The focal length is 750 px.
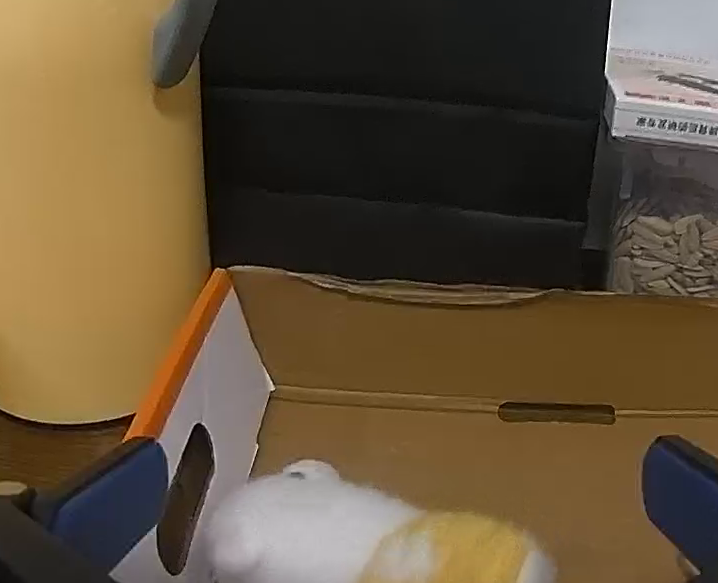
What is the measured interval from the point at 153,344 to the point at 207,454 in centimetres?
8.3

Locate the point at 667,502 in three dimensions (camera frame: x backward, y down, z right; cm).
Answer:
(-12.7, 4.0, 5.7)

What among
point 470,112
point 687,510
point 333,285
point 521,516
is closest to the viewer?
point 687,510

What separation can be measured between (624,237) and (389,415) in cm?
18.0

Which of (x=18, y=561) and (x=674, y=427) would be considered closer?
(x=18, y=561)

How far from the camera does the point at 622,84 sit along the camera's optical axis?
1.224 ft

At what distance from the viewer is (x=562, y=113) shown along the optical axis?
0.39 m

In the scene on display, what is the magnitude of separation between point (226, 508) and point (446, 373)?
0.15 metres

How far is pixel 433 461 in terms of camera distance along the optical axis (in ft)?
1.08

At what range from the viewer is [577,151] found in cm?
40.2

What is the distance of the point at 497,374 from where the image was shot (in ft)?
1.15

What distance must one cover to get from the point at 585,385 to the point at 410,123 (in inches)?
6.90

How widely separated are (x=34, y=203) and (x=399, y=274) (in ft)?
0.75

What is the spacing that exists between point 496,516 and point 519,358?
80 millimetres

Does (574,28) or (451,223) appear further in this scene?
(451,223)

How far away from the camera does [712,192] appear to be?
0.40 metres

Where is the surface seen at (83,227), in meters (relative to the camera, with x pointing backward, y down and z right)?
(-0.302, -0.026, -0.117)

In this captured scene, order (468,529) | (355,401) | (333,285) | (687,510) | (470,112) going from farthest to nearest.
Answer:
(470,112) → (355,401) → (333,285) → (468,529) → (687,510)

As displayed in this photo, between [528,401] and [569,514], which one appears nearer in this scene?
[569,514]

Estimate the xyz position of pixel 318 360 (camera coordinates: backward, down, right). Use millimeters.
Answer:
(-355, 33, -19)

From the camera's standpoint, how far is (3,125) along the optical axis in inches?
10.82

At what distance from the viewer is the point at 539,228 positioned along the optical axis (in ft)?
1.40

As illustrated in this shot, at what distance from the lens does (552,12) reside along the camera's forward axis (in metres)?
0.37
